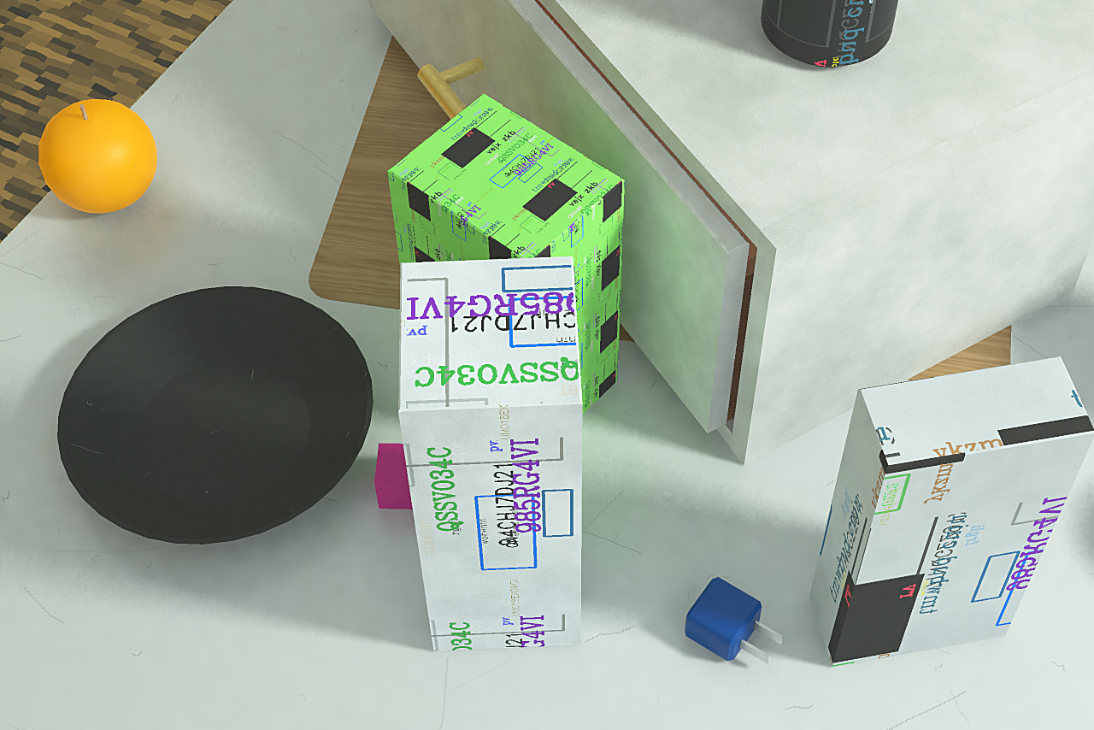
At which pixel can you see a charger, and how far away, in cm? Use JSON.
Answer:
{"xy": [726, 621], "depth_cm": 81.0}

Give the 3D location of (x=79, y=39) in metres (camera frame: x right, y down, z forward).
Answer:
(-0.556, -0.387, 1.990)

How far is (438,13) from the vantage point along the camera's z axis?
3.204 ft

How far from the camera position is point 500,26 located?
89.7 centimetres

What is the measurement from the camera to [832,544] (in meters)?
0.781

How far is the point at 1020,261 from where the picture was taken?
35.11 inches

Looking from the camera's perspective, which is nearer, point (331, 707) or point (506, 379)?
point (506, 379)

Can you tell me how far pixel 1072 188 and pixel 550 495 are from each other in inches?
13.37

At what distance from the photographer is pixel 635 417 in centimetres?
91.1

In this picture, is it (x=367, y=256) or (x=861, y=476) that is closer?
(x=861, y=476)

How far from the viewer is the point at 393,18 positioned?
3.460ft

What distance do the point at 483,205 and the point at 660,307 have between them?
0.130m

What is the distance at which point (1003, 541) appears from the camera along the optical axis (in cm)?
74.7

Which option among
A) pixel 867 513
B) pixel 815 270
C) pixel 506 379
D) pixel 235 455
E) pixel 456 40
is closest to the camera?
pixel 506 379

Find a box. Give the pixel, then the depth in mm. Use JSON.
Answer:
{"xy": [945, 507], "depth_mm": 711}

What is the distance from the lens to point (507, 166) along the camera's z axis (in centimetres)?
79.9

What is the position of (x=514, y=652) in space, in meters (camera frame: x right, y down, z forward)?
(-0.016, 0.142, 0.828)

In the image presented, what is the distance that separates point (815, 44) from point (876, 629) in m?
0.280

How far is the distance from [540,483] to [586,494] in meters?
0.177
